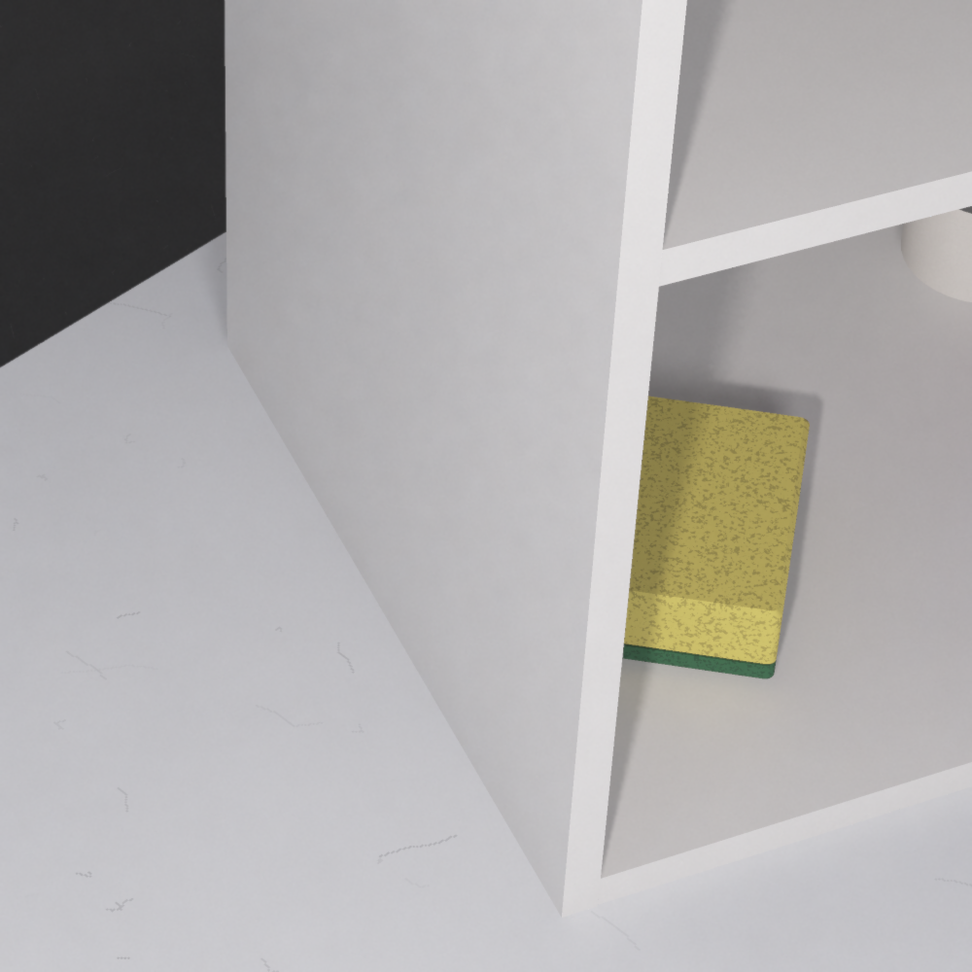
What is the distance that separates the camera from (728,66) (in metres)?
1.009

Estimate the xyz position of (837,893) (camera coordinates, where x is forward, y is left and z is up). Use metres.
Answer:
(1.136, -0.110, -0.127)

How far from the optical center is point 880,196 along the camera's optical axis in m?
0.971

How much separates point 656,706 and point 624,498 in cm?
18.1

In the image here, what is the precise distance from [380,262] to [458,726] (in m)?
0.155

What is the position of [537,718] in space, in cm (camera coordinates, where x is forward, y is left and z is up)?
(109.8, -1.5, -7.0)

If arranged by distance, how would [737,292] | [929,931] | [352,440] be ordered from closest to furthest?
[929,931] → [352,440] → [737,292]

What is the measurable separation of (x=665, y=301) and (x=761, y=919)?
0.920 feet

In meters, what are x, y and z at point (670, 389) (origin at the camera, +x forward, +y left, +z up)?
(1.287, -0.065, 0.034)

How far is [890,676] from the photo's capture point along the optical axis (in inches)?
46.79

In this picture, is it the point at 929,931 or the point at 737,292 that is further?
the point at 737,292

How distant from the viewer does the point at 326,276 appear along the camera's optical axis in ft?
3.878

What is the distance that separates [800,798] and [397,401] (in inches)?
7.01

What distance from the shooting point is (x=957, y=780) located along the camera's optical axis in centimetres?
116.6

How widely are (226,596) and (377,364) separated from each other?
112 mm

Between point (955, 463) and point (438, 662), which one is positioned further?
point (955, 463)

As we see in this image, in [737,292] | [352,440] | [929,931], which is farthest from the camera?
[737,292]

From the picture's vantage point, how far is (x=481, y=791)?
116.1cm

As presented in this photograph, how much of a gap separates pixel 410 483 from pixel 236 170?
0.503 feet

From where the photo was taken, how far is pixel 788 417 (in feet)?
4.046

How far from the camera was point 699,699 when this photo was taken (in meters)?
1.177

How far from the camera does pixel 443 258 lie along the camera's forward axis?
1.071 m
